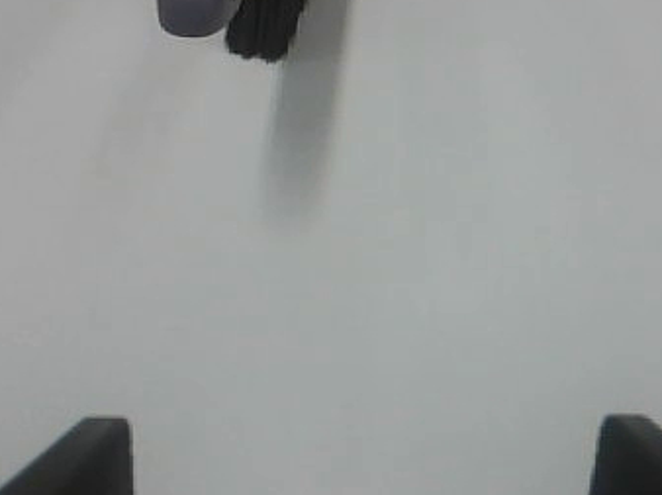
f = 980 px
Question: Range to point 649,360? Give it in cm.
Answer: Roughly 41.8 centimetres.

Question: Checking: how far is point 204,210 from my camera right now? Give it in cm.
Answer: Roughly 45.7 centimetres from the viewpoint.

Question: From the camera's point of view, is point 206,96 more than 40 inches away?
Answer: no

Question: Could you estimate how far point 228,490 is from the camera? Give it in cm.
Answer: That's 37.1 centimetres.

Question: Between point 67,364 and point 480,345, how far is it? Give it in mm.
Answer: Close to 172 millimetres.

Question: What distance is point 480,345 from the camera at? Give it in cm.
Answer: It's 41.8 centimetres away.

